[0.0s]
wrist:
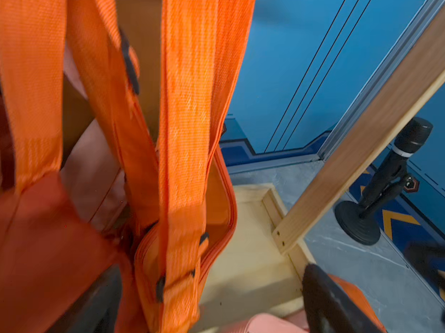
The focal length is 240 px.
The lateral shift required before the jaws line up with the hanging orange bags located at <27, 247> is 4.4 inches to the left.
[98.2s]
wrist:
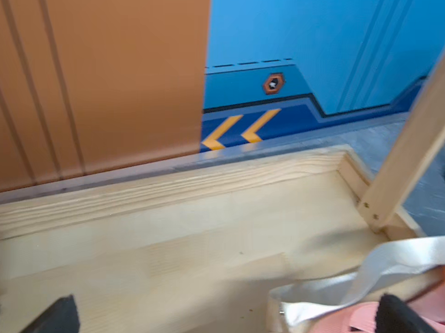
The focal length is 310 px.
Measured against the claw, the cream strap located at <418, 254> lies right.
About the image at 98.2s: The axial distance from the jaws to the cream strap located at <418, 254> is 8.4 inches.
